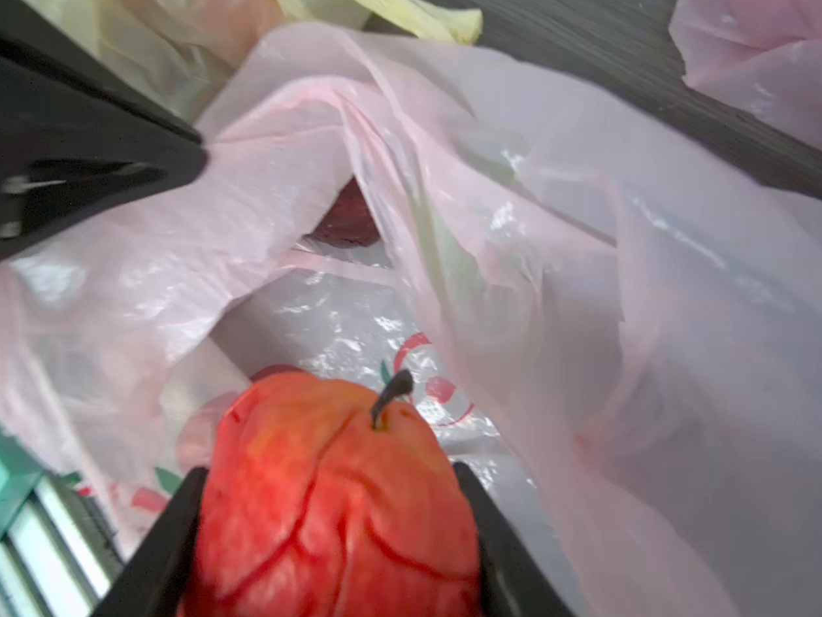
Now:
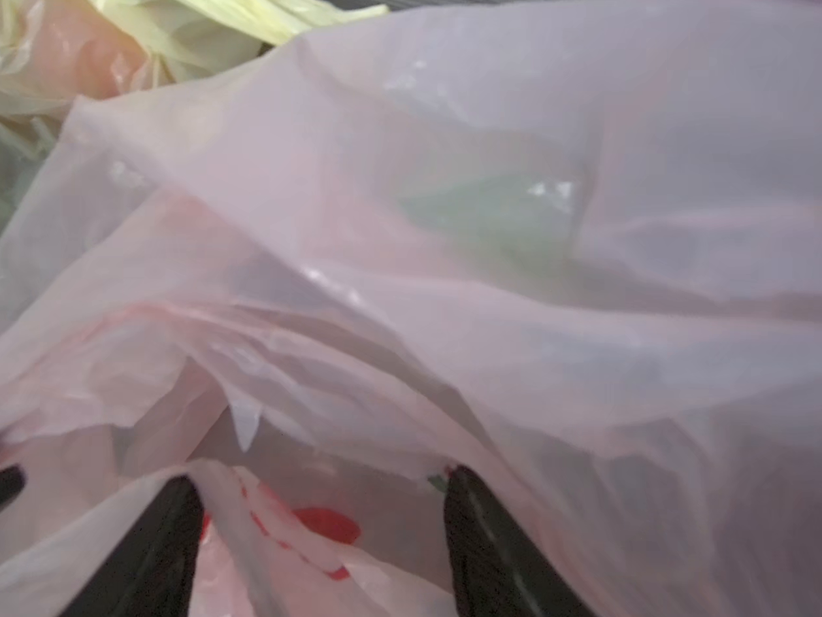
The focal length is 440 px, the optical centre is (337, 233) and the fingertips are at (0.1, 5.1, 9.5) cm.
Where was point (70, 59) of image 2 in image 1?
[231, 9]
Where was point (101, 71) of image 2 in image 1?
[251, 21]
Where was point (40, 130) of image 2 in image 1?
[196, 56]
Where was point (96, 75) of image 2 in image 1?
[246, 23]
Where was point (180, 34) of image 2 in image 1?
[313, 4]
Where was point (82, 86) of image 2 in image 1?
[235, 30]
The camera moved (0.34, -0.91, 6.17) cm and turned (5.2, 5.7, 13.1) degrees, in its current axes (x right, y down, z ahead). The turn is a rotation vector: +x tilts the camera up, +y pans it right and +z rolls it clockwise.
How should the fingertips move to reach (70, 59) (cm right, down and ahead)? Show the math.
Match in image 1: (231, 9)
Lens distortion: small
Without the rotation = (231, 9) rotated by (-5.2, -5.7, -13.1) degrees = (145, 84)
Parallax in x = 145 - 70 = 75 px
Pixels from centre = 145 - 337 = -192 px
Depth = (focal length × move right - pixels from centre × move ahead) / parallax = (440 × 0.34 - (-192) × 6.17) / 75 = (149.6 - (-1184.64)) / 75 = 1334.24 / 75 = 17.8 cm
Right of the camera ≈ -10.9 cm
Down from the camera ≈ -6.5 cm
Offset = (right, down, depth) - fingertips = (-10.9, -6.5, 17.8) - (0.1, 5.1, 9.5) = (-11.0, -11.6, 8.3) cm
Is that point where the fingertips would close? no
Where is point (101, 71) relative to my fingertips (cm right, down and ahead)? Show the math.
Match in image 1: (251, 21)
Lens distortion: small
Without the rotation = (251, 21) rotated by (-5.2, -5.7, -13.1) degrees = (167, 92)
Parallax in x = 167 - 101 = 66 px
Pixels from centre = 167 - 337 = -170 px
Depth = (focal length × move right - pixels from centre × move ahead) / parallax = (440 × 0.34 - (-170) × 6.17) / 66 = (149.6 - (-1048.9)) / 66 = 1198.5 / 66 = 18.2 cm
Right of the camera ≈ -9.8 cm
Down from the camera ≈ -6.3 cm
Offset = (right, down, depth) - fingertips = (-9.8, -6.3, 18.2) - (0.1, 5.1, 9.5) = (-9.9, -11.4, 8.7) cm
Is that point where the fingertips would close? no
